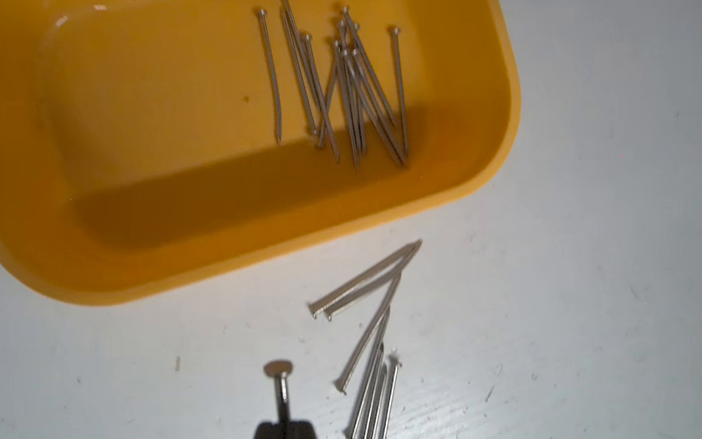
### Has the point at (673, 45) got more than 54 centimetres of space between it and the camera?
no

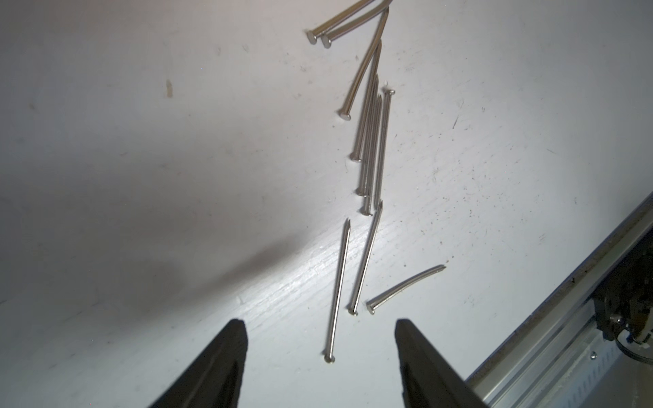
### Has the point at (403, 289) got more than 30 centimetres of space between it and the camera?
no

